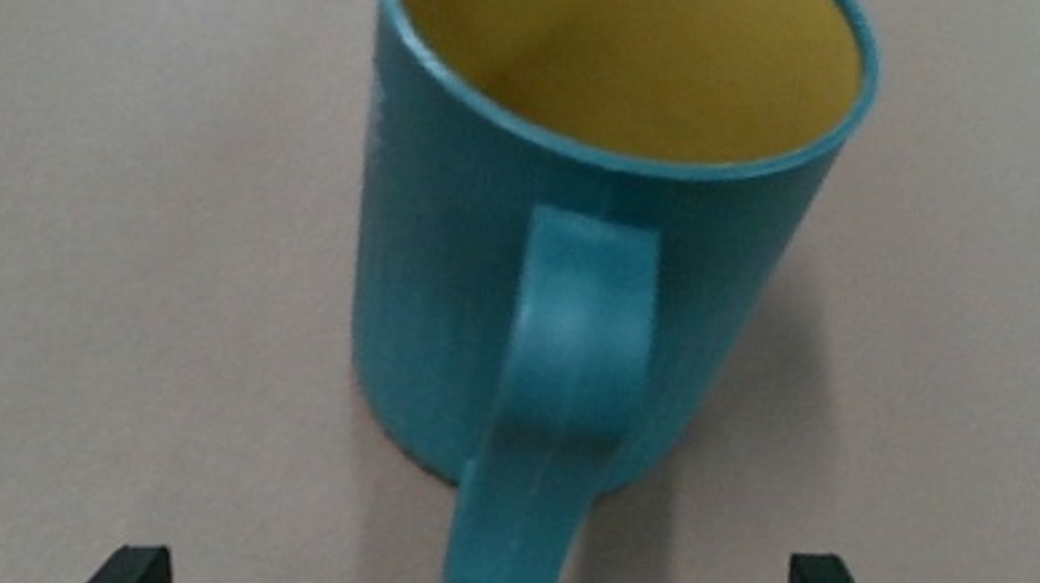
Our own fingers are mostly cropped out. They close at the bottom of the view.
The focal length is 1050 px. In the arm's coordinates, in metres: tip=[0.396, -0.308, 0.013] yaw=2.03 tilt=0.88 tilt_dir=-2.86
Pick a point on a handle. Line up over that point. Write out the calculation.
Handle: at (576, 369)
Where the gripper would land: (485, 571)
Error right in the picture ≈ 0.004 m
Error up in the picture ≈ 0.004 m
Picture right, in the arm's axes = (cos(yaw), sin(yaw)) = (cos(2.03), sin(2.03)) = (-0.443, 0.896)
Picture up, in the arm's axes = (-sin(yaw), cos(yaw)) = (-0.896, -0.443)
Move = error right * picture right + error up * picture up = 0.004 * (-0.443, 0.896) + 0.004 * (-0.896, -0.443) = (-0.005, 0.002) m
Target = tip + move = (0.396, -0.308) + (-0.005, 0.002) = (0.391, -0.306) m
Distance to move = sqrt((-0.005)^2 + 0.002^2) = 0.005 m
Lined up already (within 0.02 m)? 0.005 < 0.02, so yes
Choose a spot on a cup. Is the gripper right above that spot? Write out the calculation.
Cup: at (624, 73)
Where the gripper would land: (485, 571)
Error right in the picture ≈ 0.022 m
Error up in the picture ≈ 0.095 m
Picture right, in the arm's axes = (cos(yaw), sin(yaw)) = (cos(2.03), sin(2.03)) = (-0.443, 0.896)
Picture up, in the arm's axes = (-sin(yaw), cos(yaw)) = (-0.896, -0.443)
Move = error right * picture right + error up * picture up = 0.022 * (-0.443, 0.896) + 0.095 * (-0.896, -0.443) = (-0.095, -0.022) m
Target = tip + move = (0.396, -0.308) + (-0.095, -0.022) = (0.301, -0.330) m
Distance to move = sqrt((-0.095)^2 + (-0.022)^2) = 0.098 m
Lined up (within 0.02 m)? 0.098 >= 0.02, so no
